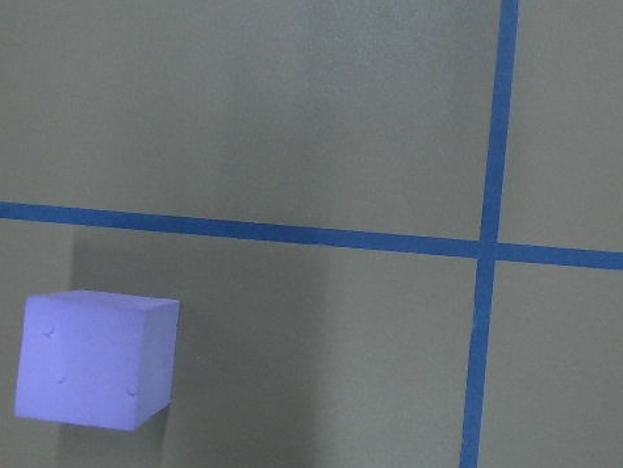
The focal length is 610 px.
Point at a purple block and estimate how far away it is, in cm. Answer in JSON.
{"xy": [97, 349], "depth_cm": 30.0}
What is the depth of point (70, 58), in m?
0.364
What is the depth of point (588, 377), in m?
0.344
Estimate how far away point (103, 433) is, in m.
0.361
